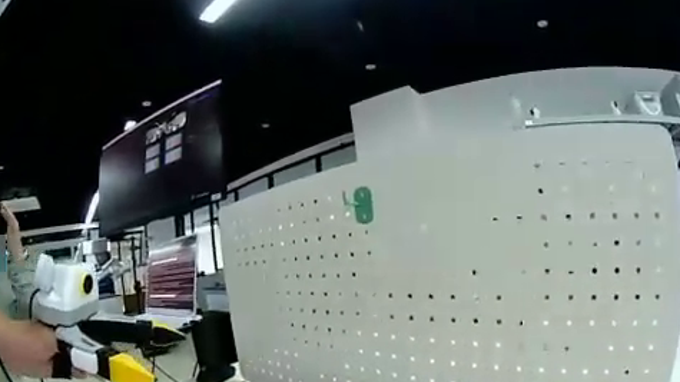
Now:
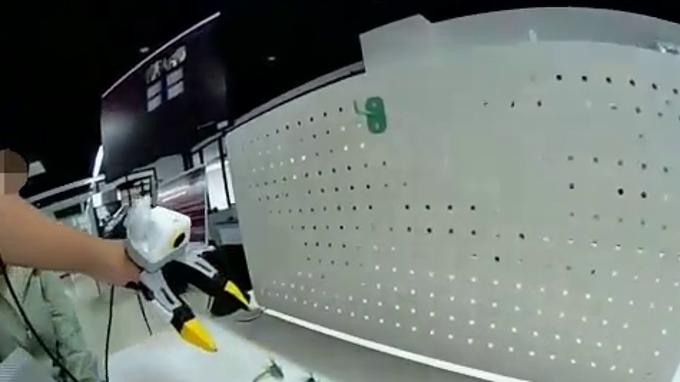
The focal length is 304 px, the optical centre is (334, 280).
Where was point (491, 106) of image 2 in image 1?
[472, 197]
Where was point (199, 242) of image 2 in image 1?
[186, 310]
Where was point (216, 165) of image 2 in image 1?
[206, 228]
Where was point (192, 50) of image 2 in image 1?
[192, 117]
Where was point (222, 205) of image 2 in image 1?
[209, 270]
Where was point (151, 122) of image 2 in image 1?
[147, 182]
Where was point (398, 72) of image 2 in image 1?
[386, 163]
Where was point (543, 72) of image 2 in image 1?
[522, 160]
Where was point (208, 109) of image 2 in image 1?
[203, 179]
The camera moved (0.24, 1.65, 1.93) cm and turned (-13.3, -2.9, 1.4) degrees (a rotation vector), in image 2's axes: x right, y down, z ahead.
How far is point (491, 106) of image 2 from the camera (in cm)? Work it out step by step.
Match in image 1: (472, 197)
Lens distortion: too large to triangulate
Estimated depth ≈ 22.4 cm
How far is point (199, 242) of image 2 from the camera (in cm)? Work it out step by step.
Match in image 1: (186, 310)
Lens distortion: too large to triangulate
Estimated depth ≈ 79.6 cm
